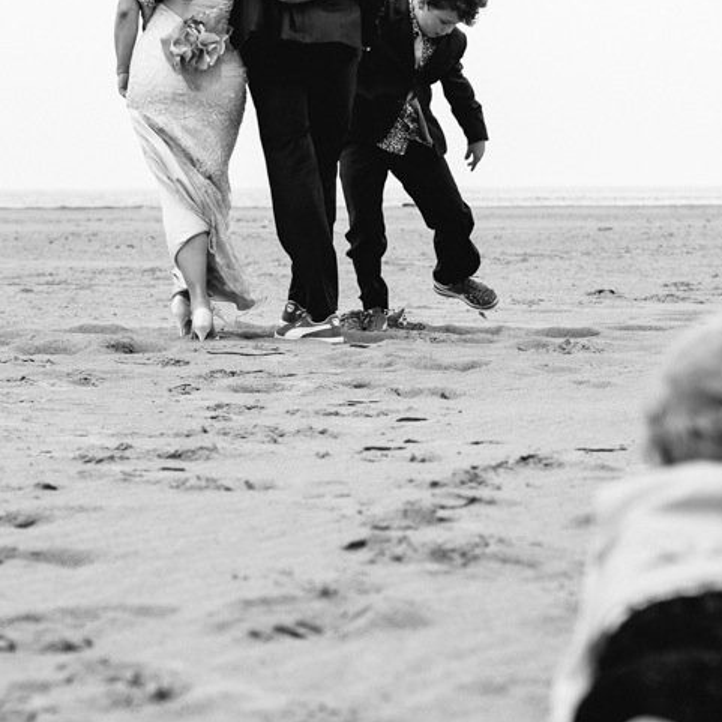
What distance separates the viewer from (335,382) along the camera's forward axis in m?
6.76

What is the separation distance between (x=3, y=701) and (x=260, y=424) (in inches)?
108

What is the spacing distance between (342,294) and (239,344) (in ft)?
13.4

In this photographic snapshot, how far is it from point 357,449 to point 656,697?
3.10 metres

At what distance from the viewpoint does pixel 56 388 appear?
262 inches

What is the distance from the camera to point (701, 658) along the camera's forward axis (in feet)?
7.48

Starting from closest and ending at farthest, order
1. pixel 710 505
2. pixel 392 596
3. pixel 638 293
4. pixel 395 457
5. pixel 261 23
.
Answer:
pixel 710 505
pixel 392 596
pixel 395 457
pixel 261 23
pixel 638 293

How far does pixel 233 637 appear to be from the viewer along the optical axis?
3.46 m

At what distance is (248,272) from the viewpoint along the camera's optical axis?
1366 centimetres

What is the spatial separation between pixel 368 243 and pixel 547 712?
5637mm

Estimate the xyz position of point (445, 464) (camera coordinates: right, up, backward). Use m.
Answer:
(0.20, -0.25, -5.08)

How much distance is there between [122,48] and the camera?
8053 mm

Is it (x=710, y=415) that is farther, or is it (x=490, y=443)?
(x=490, y=443)

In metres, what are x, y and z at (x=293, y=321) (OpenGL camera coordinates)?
(-0.26, 0.15, -8.07)

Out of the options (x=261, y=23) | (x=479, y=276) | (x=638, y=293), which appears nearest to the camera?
(x=261, y=23)

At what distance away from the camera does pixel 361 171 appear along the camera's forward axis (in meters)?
8.50

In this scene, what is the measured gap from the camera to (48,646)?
11.1 feet

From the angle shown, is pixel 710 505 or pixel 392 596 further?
pixel 392 596

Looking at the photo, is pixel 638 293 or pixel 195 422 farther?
pixel 638 293

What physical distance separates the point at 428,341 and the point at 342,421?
1.97 meters

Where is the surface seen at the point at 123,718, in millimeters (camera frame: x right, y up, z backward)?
(-336, -503, -2990)

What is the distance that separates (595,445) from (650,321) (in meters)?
3.75

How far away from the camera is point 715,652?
229 cm
